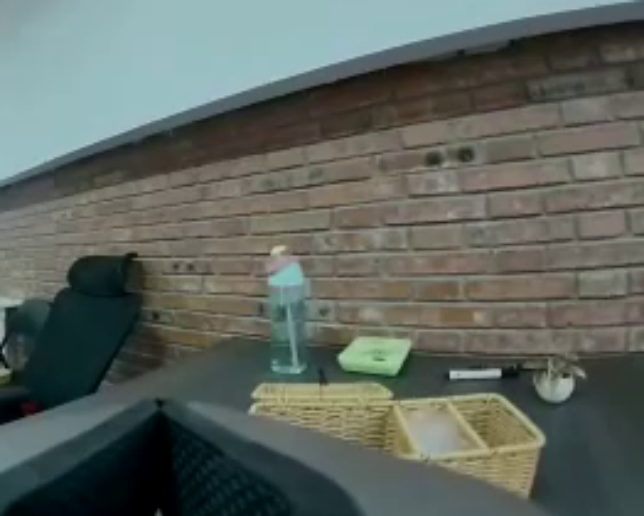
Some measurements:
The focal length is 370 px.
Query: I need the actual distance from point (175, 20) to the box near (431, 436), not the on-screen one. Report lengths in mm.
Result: 1173 millimetres
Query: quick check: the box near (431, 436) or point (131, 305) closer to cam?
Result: the box near (431, 436)
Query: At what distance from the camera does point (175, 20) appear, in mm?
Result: 934 millimetres
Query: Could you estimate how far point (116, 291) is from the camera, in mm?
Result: 1082 millimetres
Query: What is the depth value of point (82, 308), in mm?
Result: 1116 millimetres
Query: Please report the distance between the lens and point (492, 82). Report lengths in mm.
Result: 829 millimetres
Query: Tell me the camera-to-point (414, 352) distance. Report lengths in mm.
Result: 941 millimetres
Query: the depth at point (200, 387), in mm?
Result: 711 millimetres
